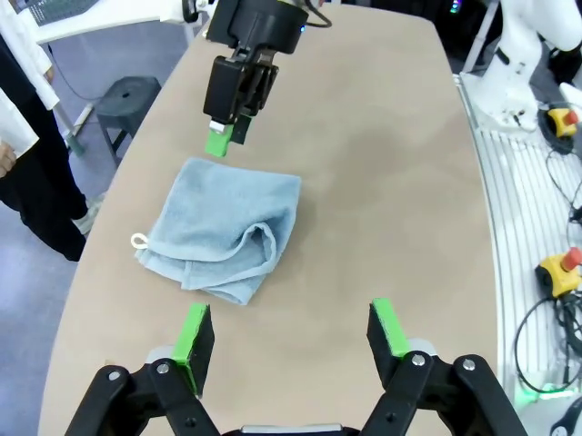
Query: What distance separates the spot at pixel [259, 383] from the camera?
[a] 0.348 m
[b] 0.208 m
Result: [a]
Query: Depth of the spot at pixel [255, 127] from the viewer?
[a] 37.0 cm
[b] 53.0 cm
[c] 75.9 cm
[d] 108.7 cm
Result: [b]
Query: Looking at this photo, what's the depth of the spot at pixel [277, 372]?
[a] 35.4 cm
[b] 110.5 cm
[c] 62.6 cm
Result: [a]
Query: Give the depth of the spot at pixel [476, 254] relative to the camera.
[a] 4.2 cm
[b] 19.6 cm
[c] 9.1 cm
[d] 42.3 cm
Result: [d]
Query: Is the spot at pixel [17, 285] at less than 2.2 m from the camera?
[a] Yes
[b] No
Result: [a]
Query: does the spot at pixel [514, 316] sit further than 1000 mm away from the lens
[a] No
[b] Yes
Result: [a]
